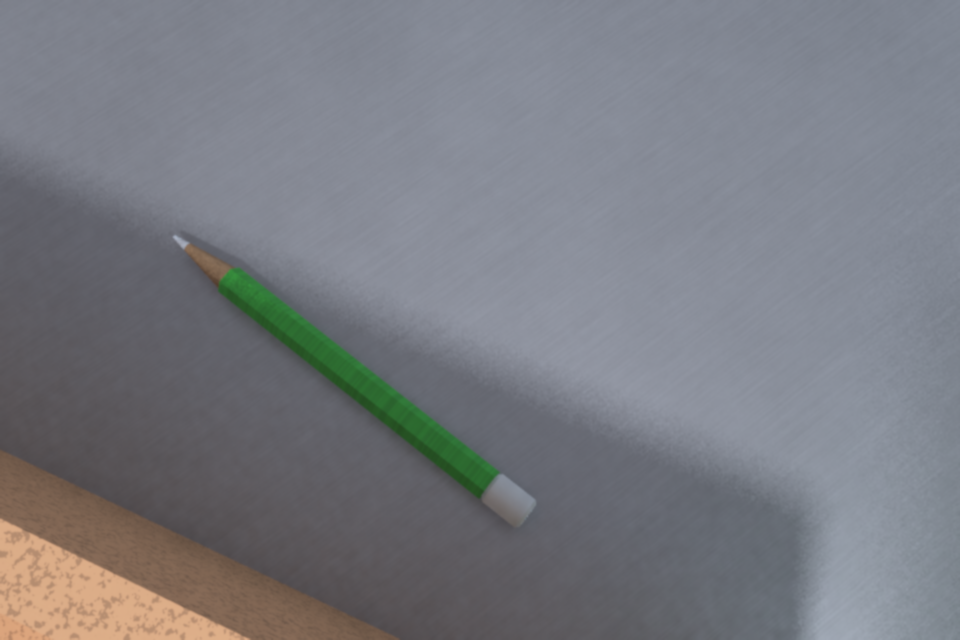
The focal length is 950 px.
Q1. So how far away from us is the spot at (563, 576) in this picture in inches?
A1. roughly 10.8 inches

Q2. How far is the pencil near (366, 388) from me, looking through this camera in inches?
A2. roughly 11.0 inches

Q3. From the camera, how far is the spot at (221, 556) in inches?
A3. roughly 10.6 inches

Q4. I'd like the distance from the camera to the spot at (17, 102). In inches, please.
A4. roughly 12.5 inches

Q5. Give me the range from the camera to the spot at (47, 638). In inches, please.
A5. roughly 10.5 inches

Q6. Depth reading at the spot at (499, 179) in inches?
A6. roughly 12.1 inches

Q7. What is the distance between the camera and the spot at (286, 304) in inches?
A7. roughly 11.5 inches

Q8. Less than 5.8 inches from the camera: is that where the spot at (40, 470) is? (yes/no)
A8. no

